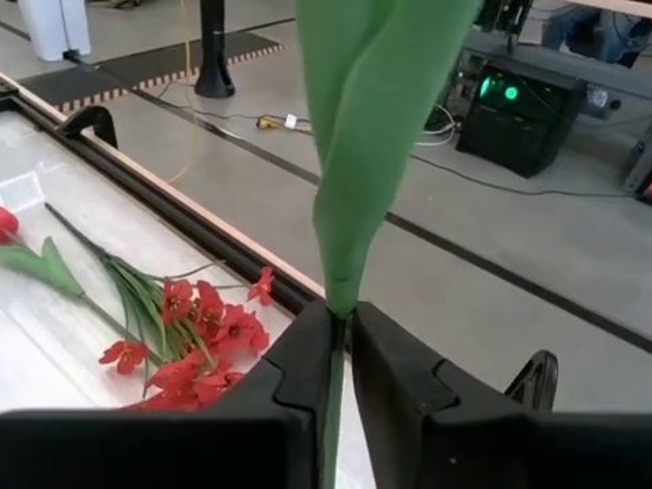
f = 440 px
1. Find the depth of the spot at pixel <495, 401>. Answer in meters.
The camera is 0.063 meters from the spot at pixel <495, 401>.
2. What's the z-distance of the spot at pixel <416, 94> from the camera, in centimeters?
It's about 8.1 centimeters away.
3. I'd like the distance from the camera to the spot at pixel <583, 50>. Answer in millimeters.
Close to 2501 millimeters.
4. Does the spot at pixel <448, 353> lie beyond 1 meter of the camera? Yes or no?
yes
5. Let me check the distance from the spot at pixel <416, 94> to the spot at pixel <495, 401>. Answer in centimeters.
5.3 centimeters or so.
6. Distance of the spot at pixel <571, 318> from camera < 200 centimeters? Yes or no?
yes
